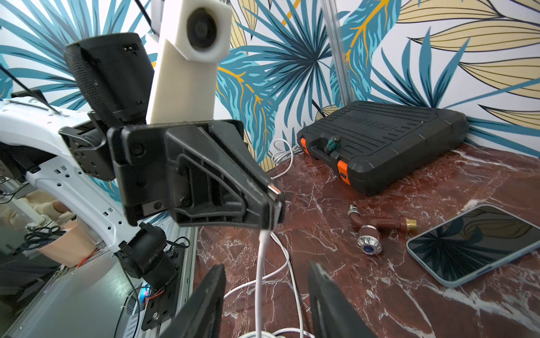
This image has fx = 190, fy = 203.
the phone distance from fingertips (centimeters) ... 37.1
